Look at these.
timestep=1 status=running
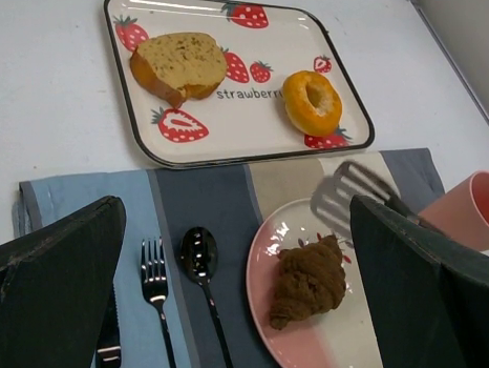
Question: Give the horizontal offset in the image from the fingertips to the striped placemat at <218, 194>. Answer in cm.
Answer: left: 3.1

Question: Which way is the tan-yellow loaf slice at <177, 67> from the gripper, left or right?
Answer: left

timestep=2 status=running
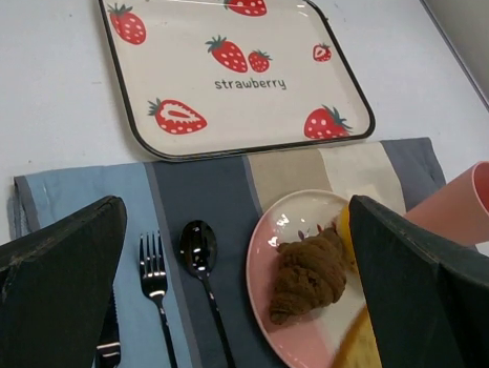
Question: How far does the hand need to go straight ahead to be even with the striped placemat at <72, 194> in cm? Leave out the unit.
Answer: 12.6

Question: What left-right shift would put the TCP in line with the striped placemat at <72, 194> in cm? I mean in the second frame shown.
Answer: left: 15.8

